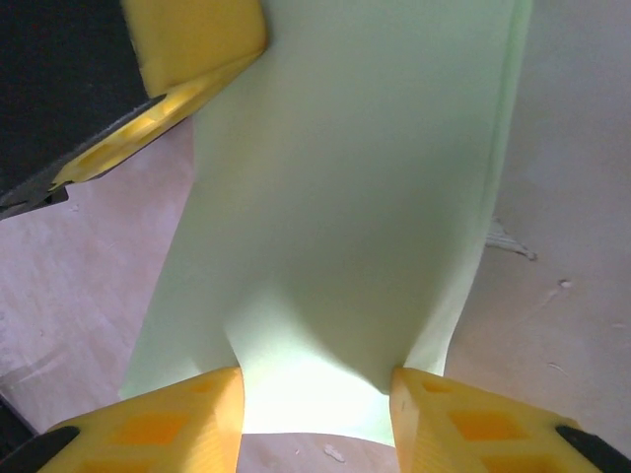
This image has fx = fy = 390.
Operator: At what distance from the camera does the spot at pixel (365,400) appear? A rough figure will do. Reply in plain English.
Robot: It's roughly 10 centimeters from the lens.
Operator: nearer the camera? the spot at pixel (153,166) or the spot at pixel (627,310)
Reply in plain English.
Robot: Pretty sure it's the spot at pixel (627,310).
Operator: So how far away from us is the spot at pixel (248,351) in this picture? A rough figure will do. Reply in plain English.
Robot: I'd estimate 12 centimeters.
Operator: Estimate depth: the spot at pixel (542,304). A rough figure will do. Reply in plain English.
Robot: It's 8 centimeters away.
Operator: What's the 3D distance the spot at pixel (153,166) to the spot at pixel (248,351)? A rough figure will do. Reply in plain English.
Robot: Roughly 7 centimeters.
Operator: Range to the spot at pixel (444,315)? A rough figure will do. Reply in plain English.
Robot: Depth: 9 centimeters.
